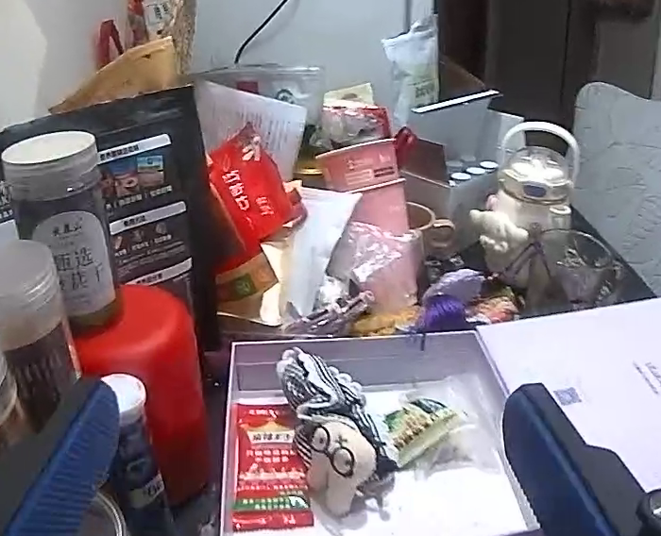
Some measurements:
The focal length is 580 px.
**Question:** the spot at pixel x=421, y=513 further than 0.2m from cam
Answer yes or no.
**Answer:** yes

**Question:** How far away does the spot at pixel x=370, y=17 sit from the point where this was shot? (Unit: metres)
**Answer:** The camera is 1.032m from the spot at pixel x=370, y=17.

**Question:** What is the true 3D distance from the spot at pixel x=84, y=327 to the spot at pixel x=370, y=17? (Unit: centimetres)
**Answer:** 89.7cm or so.

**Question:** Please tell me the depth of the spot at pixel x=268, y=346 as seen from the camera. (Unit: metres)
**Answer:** Close to 0.503m.

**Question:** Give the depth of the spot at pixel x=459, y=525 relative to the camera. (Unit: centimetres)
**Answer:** The depth is 39.4cm.

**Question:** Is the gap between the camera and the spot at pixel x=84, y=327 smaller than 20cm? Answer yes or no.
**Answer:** no

